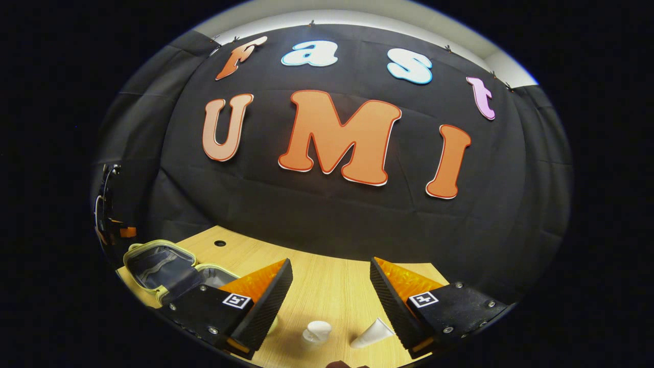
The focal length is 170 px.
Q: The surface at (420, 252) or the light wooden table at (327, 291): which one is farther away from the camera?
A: The surface at (420, 252)
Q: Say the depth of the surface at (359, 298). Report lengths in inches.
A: 16.1 inches
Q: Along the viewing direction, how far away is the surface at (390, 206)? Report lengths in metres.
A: 0.521 metres
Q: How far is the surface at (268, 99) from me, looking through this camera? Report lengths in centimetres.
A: 46.5 centimetres
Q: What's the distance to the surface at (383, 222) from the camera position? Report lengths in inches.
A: 21.4 inches
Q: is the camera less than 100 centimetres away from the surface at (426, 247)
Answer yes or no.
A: Yes
